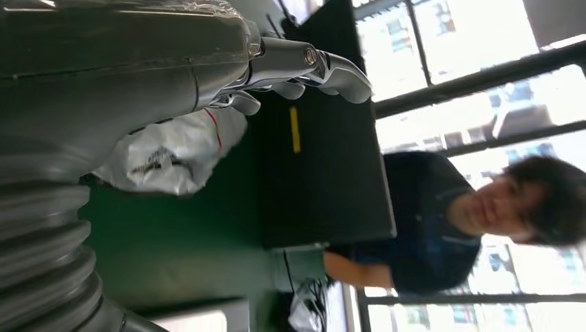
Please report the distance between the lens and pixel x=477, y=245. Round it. That's 87 centimeters.
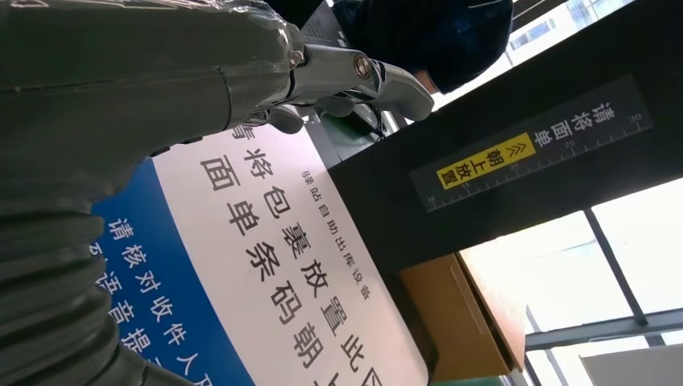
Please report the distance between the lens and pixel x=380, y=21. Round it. That's 105 centimeters.
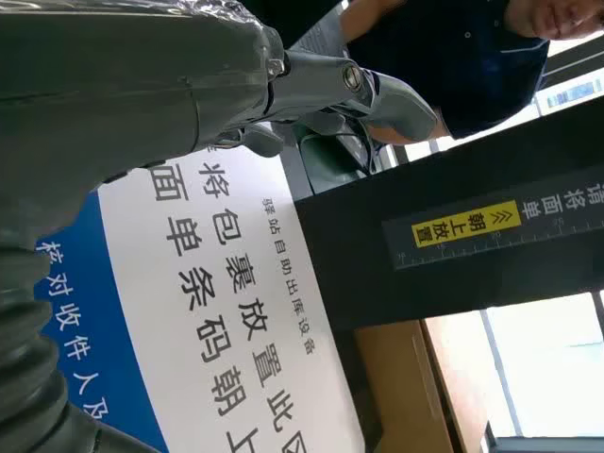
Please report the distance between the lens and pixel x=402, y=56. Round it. That's 107 centimeters.
